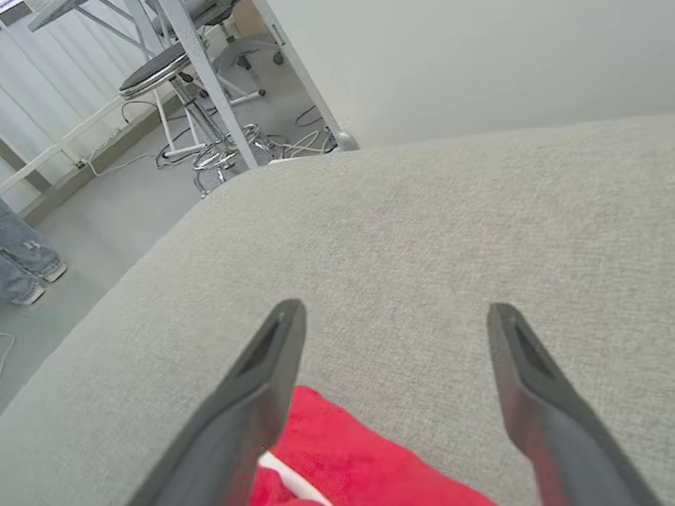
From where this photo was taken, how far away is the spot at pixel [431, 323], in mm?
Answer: 264 mm.
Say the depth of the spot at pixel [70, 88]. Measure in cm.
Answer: 344 cm.
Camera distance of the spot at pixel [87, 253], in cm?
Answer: 242 cm.
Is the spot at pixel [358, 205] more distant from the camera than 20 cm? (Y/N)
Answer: Y.
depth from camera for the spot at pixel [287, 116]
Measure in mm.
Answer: 2018 mm.
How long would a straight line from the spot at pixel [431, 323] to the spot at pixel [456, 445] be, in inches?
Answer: 3 in.
